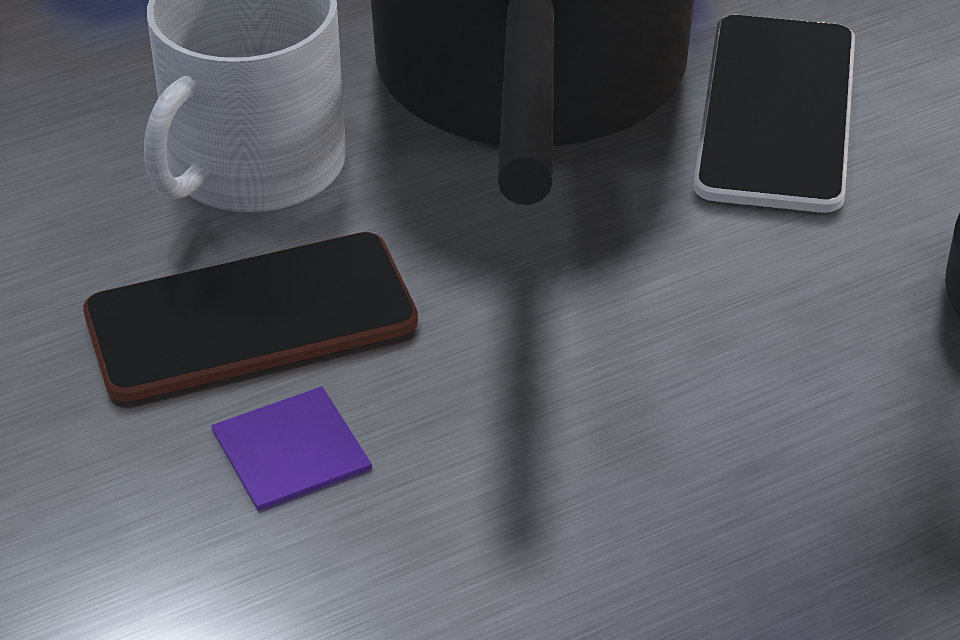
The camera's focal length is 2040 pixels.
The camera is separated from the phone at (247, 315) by ninety-two centimetres.
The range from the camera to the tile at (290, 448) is eighty-seven centimetres.
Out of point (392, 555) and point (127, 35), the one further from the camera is point (127, 35).
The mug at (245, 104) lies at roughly ninety-four centimetres from the camera.
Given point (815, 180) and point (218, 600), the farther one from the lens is point (815, 180).
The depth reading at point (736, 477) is eighty-six centimetres.
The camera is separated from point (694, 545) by eighty-three centimetres.
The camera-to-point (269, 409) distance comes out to eighty-eight centimetres.
